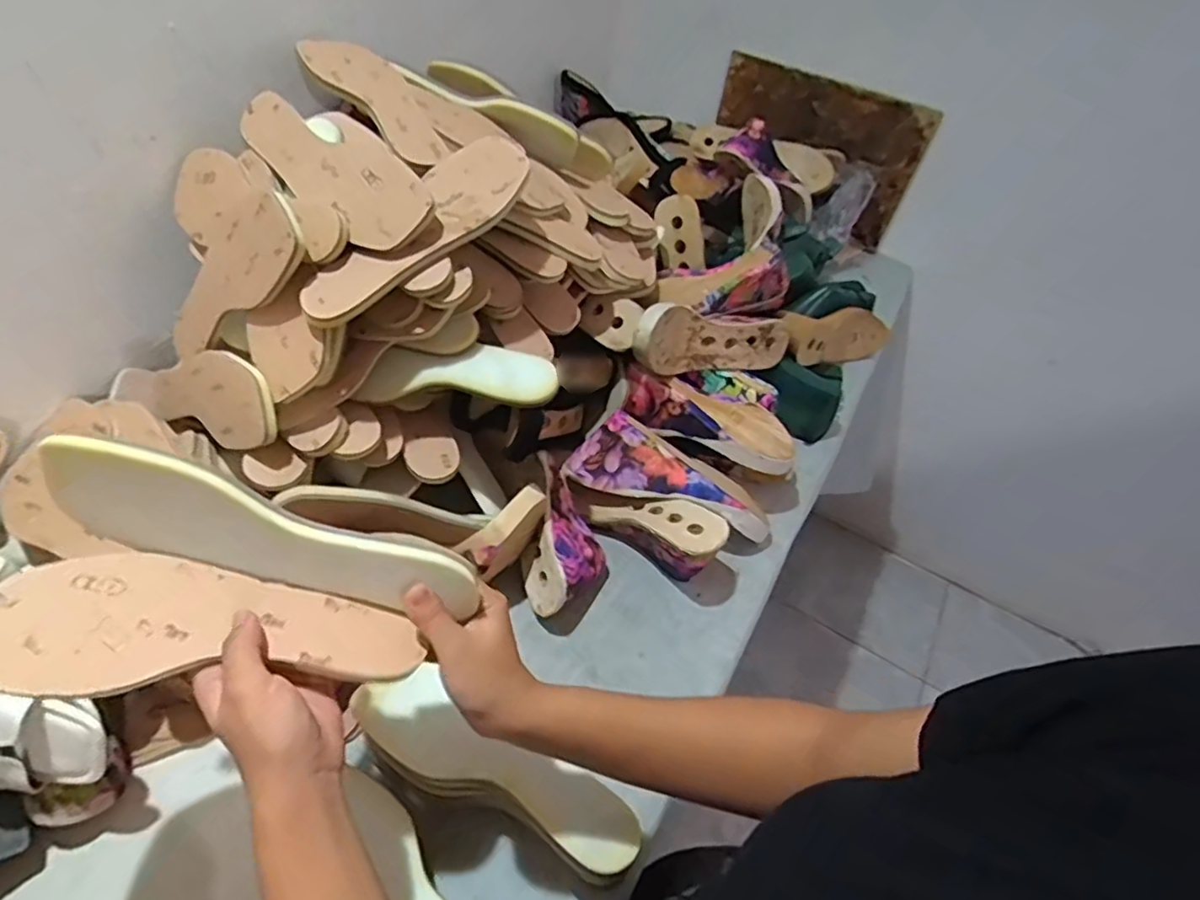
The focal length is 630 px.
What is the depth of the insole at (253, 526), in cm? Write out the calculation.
Edge pixels: (43, 476), (476, 578)
True span ≈ 26.3 cm
Apparent span = √((476 − 43)² + (578 − 476)²) = 445 px
Depth = focal length × true span ÷ apparent span = 630 × 26.3 ÷ 445 = 37.2 cm
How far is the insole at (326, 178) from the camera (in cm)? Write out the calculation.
Edge pixels: (251, 101), (416, 233)
True span ≈ 18.6 cm
Apparent span = √((416 − 251)² + (233 − 101)²) = 211 px
Depth = focal length × true span ÷ apparent span = 630 × 18.6 ÷ 211 = 55.5 cm
